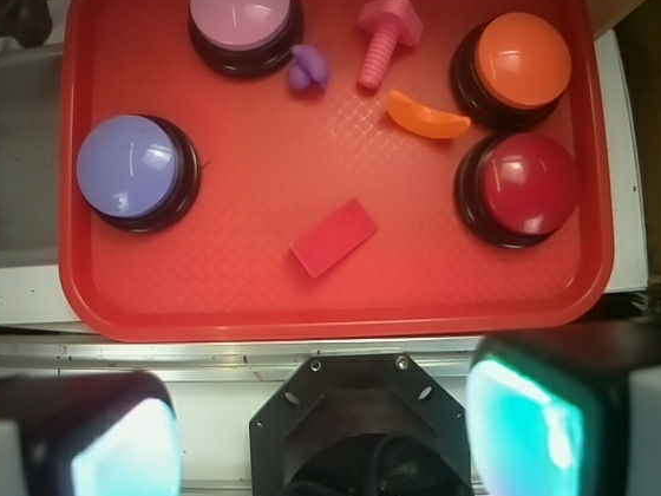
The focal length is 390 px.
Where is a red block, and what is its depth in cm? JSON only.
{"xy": [333, 237], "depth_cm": 28.0}
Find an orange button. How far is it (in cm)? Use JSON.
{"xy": [523, 60], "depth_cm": 26.0}
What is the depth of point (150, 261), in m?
0.29
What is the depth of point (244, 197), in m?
0.29
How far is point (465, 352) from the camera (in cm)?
28.5
